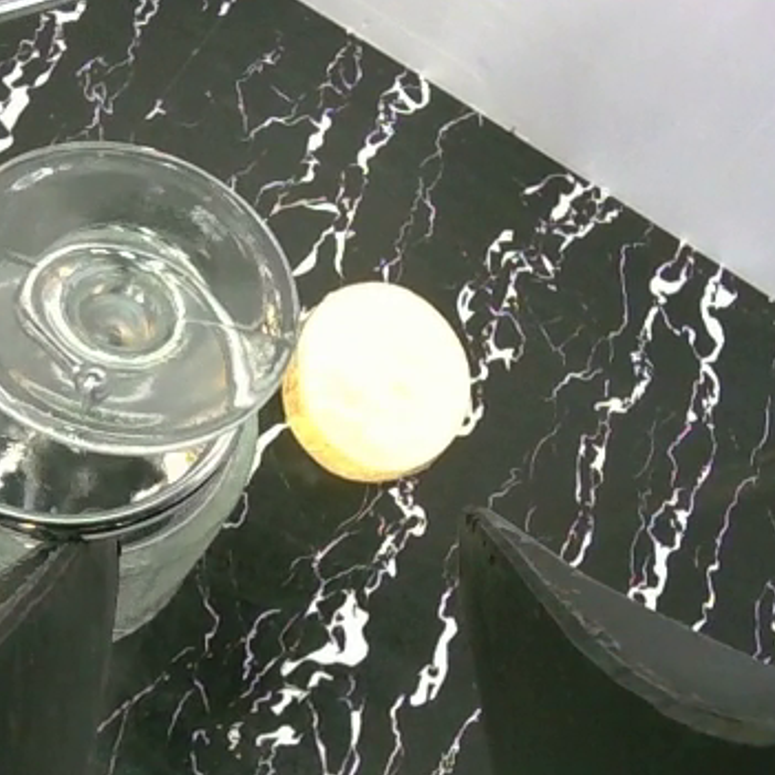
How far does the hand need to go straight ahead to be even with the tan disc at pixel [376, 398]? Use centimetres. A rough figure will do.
23 centimetres.
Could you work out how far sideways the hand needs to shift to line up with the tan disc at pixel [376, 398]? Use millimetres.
44 millimetres right.
